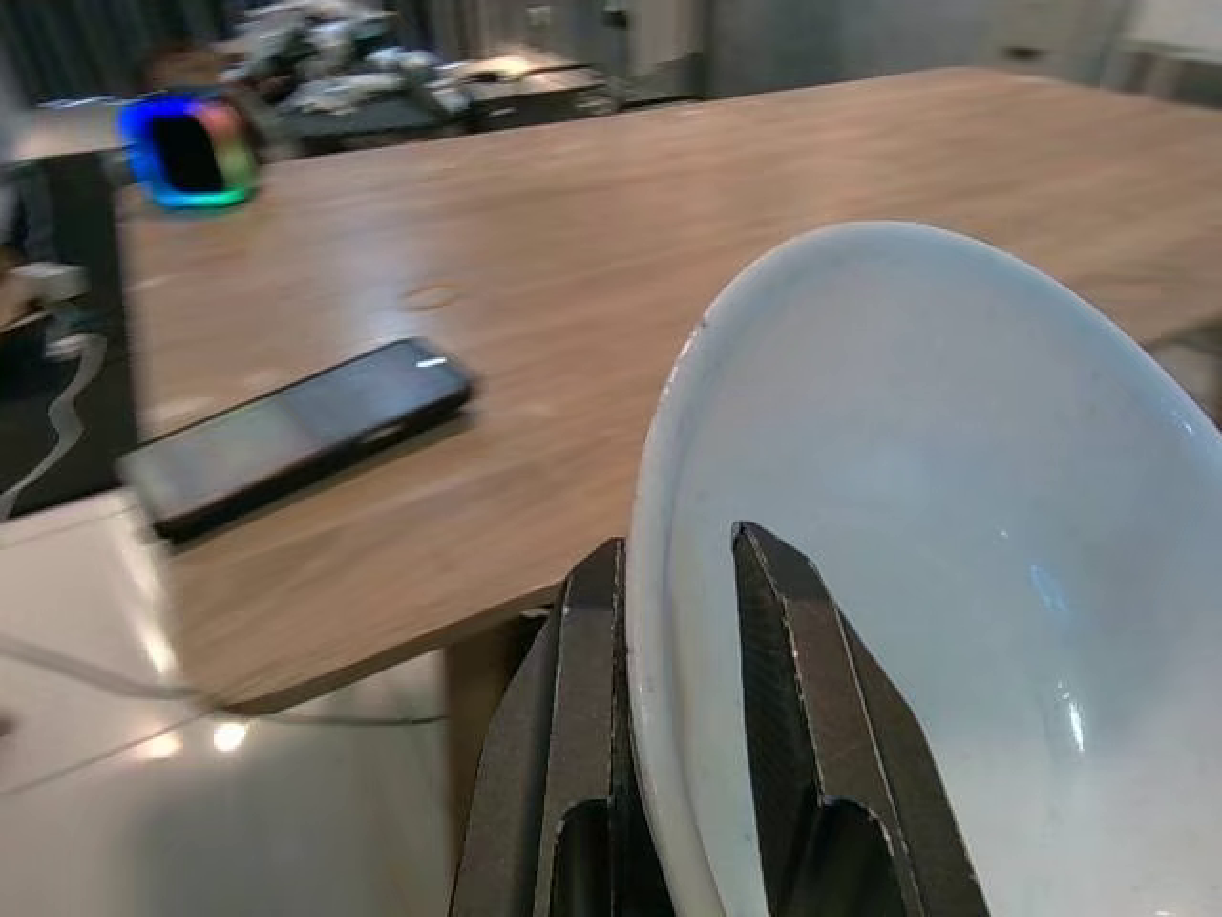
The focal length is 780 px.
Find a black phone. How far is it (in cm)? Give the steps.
Position in the image: (289, 434)
Opposite edges: (139, 501), (465, 368)
Apparent span = √((465 − 139)² + (501 − 368)²) = 352 px
Actual span ≈ 15.4 cm
Depth = focal length × actual span ÷ apparent span = 780 × 15.4 ÷ 352 = 34.1 cm
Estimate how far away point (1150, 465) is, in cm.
15.0
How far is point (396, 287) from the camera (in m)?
0.51
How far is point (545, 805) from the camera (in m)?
0.06
